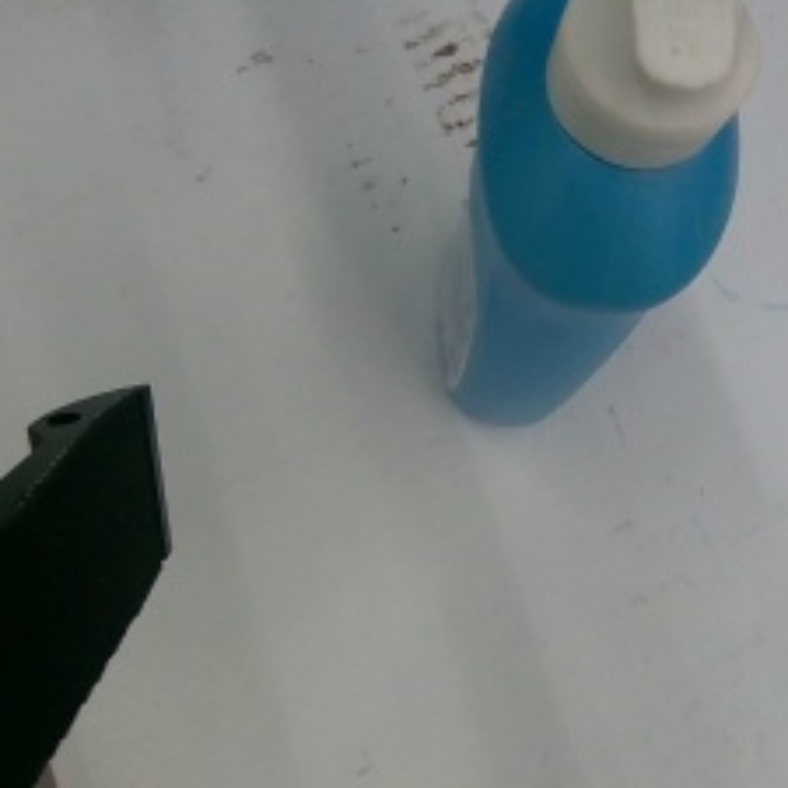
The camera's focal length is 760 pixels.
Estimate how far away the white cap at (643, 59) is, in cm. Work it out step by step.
Real size ≈ 3.0 cm
Opposite edges: (557, 31), (743, 93)
Size in the image = √((743 − 557)² + (93 − 31)²) = 196 px
Depth = focal length × real size ÷ size in the image = 760 × 3.0 ÷ 196 = 11.6 cm
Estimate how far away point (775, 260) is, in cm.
31.6
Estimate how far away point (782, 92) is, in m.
0.33
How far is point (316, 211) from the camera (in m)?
0.31
